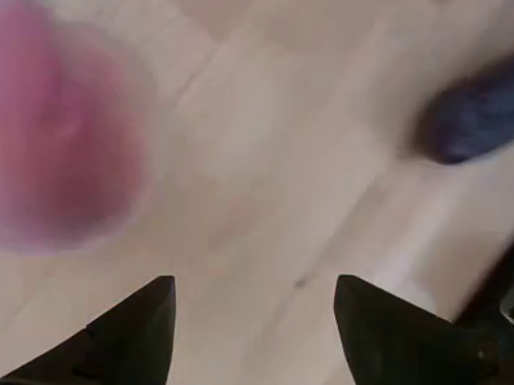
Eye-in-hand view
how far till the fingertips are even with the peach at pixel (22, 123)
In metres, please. 0.064
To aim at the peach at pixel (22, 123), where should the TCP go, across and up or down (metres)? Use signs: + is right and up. (-0.082, 0.037)
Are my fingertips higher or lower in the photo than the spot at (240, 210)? lower
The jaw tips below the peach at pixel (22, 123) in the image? yes
